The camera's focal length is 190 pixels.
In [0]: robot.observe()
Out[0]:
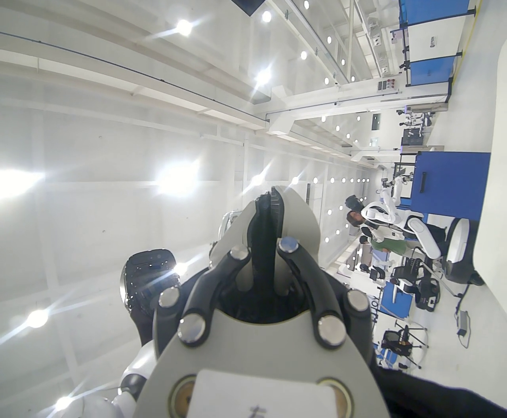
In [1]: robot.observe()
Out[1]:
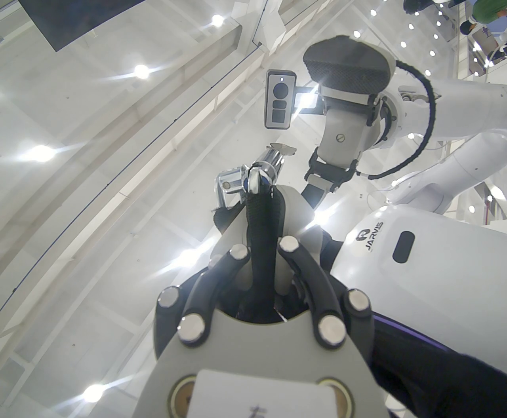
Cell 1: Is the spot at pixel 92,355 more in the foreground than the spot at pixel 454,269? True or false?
false

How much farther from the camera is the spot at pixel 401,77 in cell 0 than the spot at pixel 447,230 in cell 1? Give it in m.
3.84 m

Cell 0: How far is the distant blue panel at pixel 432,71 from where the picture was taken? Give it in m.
3.75 m

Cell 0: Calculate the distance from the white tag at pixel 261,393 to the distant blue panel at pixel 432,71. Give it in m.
5.96 m

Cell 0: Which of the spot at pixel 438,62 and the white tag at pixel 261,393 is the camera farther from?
the spot at pixel 438,62

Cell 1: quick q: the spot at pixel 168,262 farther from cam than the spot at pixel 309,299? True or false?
true

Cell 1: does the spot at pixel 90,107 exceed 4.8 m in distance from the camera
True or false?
false

